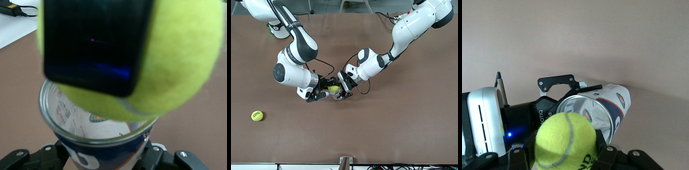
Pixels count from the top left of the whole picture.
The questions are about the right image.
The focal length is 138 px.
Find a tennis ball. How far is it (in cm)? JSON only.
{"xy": [565, 141], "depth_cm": 11.4}
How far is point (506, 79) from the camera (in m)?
0.604
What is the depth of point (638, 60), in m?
0.313
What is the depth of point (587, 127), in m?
0.129
